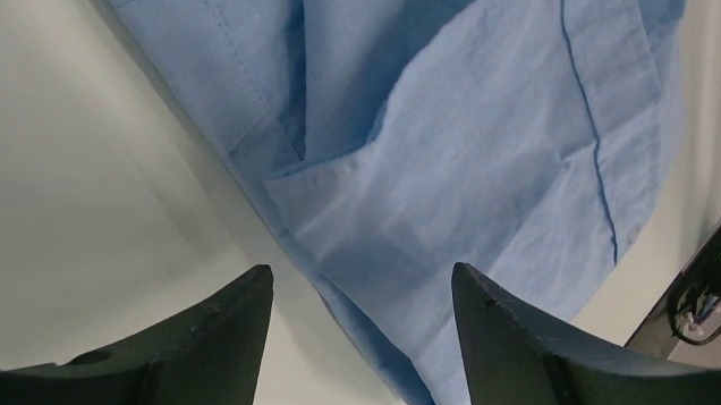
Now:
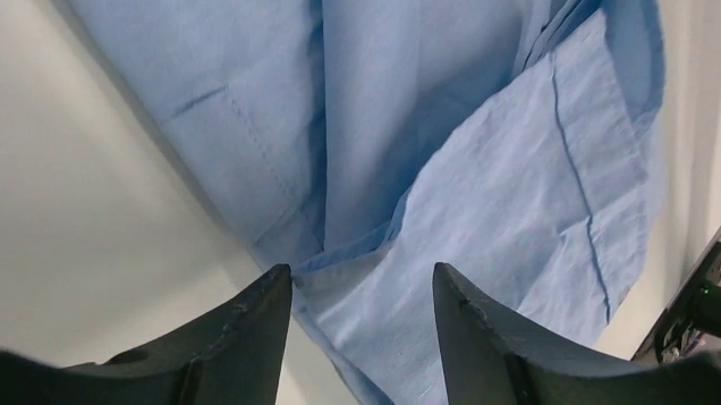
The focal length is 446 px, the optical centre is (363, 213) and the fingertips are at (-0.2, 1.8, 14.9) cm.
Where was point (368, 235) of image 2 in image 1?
[351, 144]
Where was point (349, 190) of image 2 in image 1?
[329, 90]
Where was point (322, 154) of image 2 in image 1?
[302, 60]
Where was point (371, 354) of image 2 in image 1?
[353, 275]
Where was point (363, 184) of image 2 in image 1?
[344, 86]
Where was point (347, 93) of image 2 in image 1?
out of view
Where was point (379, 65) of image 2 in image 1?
out of view
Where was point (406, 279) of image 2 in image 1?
[394, 198]
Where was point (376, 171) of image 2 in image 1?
[360, 74]
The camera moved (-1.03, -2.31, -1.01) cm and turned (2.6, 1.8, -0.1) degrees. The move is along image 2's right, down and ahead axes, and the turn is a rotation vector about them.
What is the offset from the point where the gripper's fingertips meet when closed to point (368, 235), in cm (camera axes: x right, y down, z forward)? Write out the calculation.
Same point in image 1: (351, 144)
Lens distortion: small
Without the rotation = (351, 144) rotated by (-2.6, -1.8, 0.1) degrees = (337, 164)
Disparity in y = 164 - 235 = -71 px
Pixels from centre = 164 - 213 = -49 px
Depth = (focal length * move down - pixels from centre * move ahead) / disparity = (446 * (-2.31) - (-49) * (-1.01)) / (-71) = (-1030.26 - 49.49) / (-71) = -1079.75 / (-71) = 15.2 cm
Right of the camera = (x - centre x) * depth / focal length = (368 - 363) * 15.2 / 446 = 0.2 cm
Down from the camera = (y - centre y) * depth / focal length = (235 - 213) * 15.2 / 446 = 0.7 cm
Offset = (right, down, depth) - fingertips = (0.2, 0.7, 15.2) - (-0.2, 1.8, 14.9) = (0.4, -1.1, 0.3) cm
Would closing now pinch that exact spot? maybe
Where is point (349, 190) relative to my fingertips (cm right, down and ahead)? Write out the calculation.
Same point in image 1: (329, 90)
Lens distortion: small
Without the rotation = (329, 90) rotated by (-2.6, -1.8, 0.1) degrees = (316, 111)
Disparity in y = 111 - 190 = -79 px
Pixels from centre = 111 - 213 = -102 px
Depth = (focal length * move down - pixels from centre * move ahead) / disparity = (446 * (-2.31) - (-102) * (-1.01)) / (-79) = (-1030.26 - 103.02) / (-79) = -1133.28 / (-79) = 14.3 cm
Right of the camera = (x - centre x) * depth / focal length = (349 - 363) * 14.3 / 446 = -0.4 cm
Down from the camera = (y - centre y) * depth / focal length = (190 - 213) * 14.3 / 446 = -0.7 cm
Offset = (right, down, depth) - fingertips = (-0.4, -0.7, 14.3) - (-0.2, 1.8, 14.9) = (-0.2, -2.5, -0.6) cm
Would closing now pinch that exact spot? no
